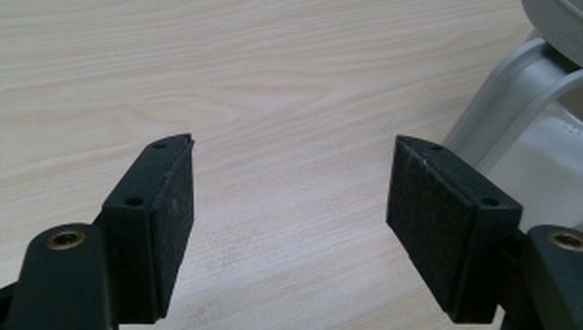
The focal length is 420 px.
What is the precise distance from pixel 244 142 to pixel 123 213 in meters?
0.15

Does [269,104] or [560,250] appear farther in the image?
[269,104]

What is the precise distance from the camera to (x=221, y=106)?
0.24 metres

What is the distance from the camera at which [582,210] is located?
188mm

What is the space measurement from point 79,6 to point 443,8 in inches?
11.51

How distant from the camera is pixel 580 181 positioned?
0.18 metres

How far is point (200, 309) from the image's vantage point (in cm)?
16.2

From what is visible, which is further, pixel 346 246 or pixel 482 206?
pixel 346 246

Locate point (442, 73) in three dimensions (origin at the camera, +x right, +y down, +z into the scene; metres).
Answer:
(0.105, -0.064, 0.298)

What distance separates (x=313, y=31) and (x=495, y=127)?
0.18 metres

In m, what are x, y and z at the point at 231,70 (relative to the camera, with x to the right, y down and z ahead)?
(-0.039, -0.060, 0.263)

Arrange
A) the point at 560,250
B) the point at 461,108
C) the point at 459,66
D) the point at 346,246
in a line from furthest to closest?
the point at 459,66, the point at 461,108, the point at 346,246, the point at 560,250

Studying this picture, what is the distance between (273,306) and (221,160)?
0.264ft

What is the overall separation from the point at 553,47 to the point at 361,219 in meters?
0.10

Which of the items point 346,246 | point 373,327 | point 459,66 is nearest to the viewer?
point 373,327

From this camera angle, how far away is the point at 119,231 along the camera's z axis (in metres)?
0.07

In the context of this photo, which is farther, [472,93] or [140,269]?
[472,93]

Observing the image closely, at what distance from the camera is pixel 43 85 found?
0.23m

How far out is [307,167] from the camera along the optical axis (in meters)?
0.22

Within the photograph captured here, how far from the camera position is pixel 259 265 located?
0.586 feet

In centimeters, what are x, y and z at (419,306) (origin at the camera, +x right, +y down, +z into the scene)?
(5.4, 6.0, 17.8)

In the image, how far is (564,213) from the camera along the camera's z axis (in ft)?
0.63
